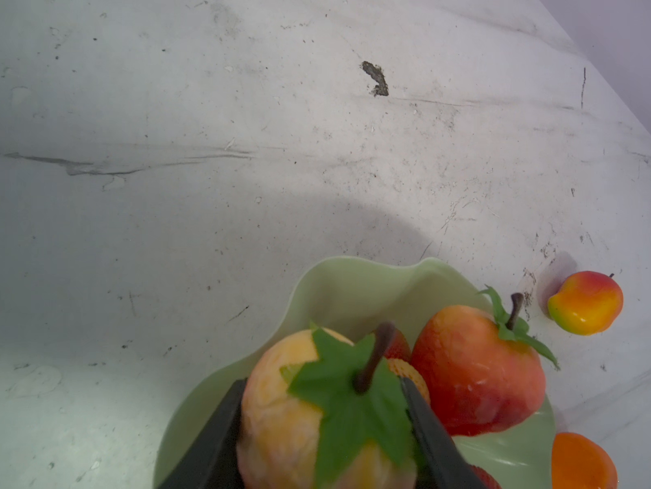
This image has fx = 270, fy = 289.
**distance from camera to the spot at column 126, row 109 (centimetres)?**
Somewhere near 15.3 centimetres.

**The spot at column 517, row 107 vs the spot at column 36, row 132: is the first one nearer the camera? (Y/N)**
N

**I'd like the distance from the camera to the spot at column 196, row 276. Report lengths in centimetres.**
The camera is 15.8 centimetres from the spot at column 196, row 276.

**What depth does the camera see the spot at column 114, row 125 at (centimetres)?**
Maybe 14.9 centimetres.

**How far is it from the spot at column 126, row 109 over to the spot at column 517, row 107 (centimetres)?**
It's about 37.9 centimetres.

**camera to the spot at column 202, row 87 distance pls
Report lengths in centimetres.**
The camera is 17.1 centimetres from the spot at column 202, row 87.

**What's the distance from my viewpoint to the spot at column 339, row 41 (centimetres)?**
Its depth is about 22.0 centimetres.

